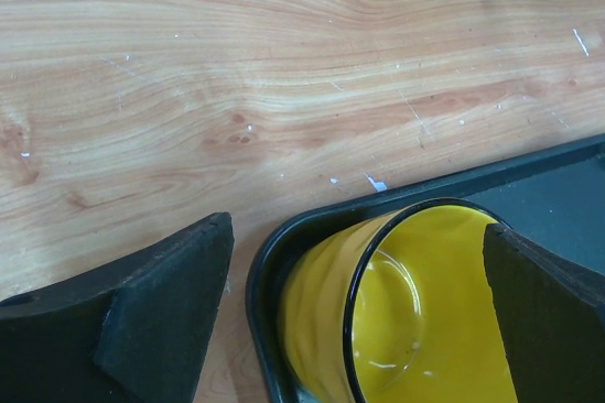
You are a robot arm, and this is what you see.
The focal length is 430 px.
With respect to the gripper tips, the lateral displacement of the tray near (595, 198) is 18.0 centimetres to the right.
The estimated depth of the tray near (595, 198) from the camera is 32.8 centimetres.
